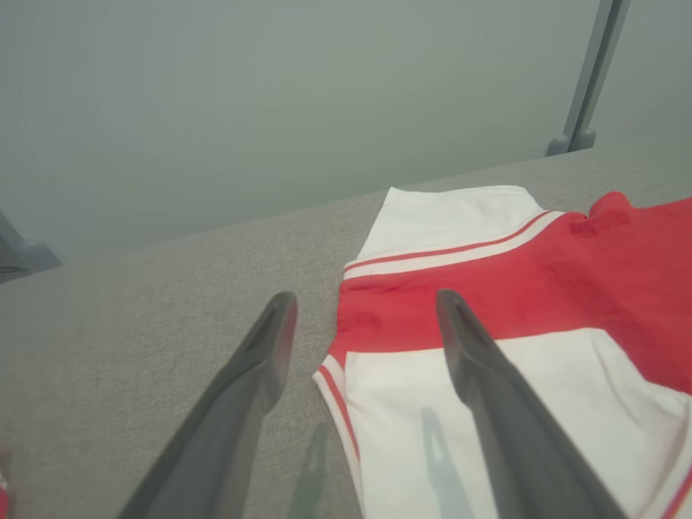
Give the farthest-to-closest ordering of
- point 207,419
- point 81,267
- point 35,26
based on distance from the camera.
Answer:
point 35,26 → point 81,267 → point 207,419

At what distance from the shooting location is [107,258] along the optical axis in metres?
0.30

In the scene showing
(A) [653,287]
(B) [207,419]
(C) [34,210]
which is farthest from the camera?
(C) [34,210]

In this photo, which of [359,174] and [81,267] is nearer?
[81,267]

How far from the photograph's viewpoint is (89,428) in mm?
171

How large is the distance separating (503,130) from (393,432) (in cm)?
62.6

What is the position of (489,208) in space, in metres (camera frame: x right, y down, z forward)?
(0.110, -0.039, 0.264)

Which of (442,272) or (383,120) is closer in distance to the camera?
(442,272)

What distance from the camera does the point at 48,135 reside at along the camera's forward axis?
475 mm

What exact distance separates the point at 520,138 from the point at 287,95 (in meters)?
0.42

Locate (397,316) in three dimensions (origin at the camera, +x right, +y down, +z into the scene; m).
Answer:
(0.028, 0.031, 0.187)

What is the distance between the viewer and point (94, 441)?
165mm

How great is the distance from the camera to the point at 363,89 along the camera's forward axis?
529mm

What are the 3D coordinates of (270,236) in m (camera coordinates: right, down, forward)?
(-0.060, -0.019, 0.291)

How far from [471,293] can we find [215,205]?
0.49 meters

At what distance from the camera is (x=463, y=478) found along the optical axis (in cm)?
12.9

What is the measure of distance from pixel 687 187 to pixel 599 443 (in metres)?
0.28

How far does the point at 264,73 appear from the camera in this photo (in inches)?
19.25

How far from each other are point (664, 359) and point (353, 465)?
0.487 ft

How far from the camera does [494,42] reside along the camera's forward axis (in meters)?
0.53

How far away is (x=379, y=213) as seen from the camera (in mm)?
290

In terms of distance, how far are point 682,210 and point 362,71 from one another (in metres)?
0.43
